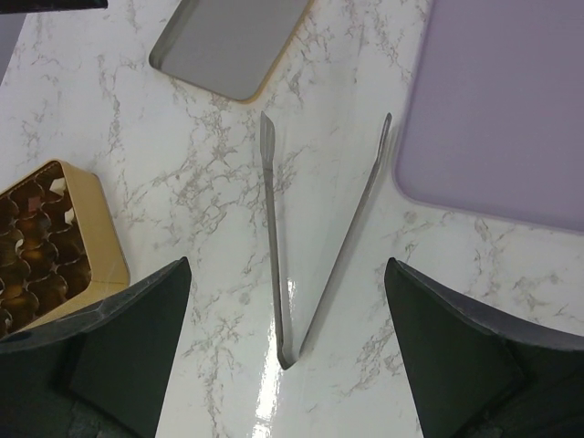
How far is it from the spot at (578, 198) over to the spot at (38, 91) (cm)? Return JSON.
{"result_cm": 72.2}

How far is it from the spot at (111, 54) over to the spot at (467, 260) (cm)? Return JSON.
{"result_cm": 55.8}

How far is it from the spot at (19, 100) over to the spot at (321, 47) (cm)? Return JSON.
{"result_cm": 48.9}

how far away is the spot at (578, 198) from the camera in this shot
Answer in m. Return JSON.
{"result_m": 0.320}

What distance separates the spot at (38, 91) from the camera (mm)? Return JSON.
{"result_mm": 556}

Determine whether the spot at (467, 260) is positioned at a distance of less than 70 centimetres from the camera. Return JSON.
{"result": true}

